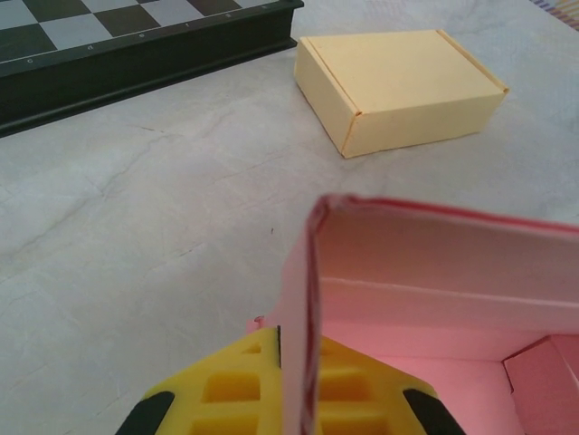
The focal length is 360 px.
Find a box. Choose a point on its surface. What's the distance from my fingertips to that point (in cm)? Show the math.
Where the fingertips would meet: pixel (287, 353), depth ≈ 9.3 cm
Box: pixel (383, 91), depth ≈ 27.0 cm
Ahead = object depth - fingertip depth = 27.0 - 9.3 = 17.7 cm
Right of the fingertips ≈ 7.5 cm
Down from the fingertips ≈ -13.2 cm
Total distance = √(ahead² + right² + down²) = √(17.7² + 7.5² + (-13.2)²) = 23.3 cm
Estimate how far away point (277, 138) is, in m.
0.286
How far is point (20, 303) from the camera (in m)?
0.187
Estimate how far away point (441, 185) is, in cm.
28.0
